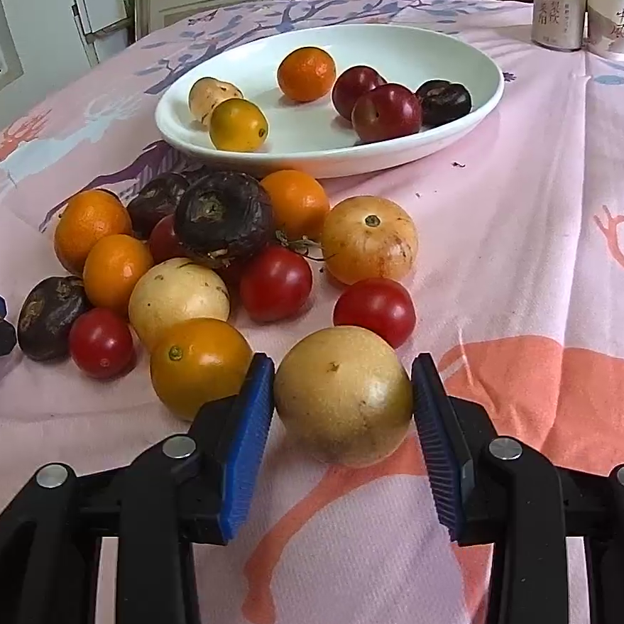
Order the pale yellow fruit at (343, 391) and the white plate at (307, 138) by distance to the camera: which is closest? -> The pale yellow fruit
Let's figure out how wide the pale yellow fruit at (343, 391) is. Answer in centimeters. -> Around 3.5 centimeters
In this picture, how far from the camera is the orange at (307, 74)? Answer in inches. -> Around 12.1 inches
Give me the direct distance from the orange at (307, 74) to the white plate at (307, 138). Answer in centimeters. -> Around 6.0 centimeters
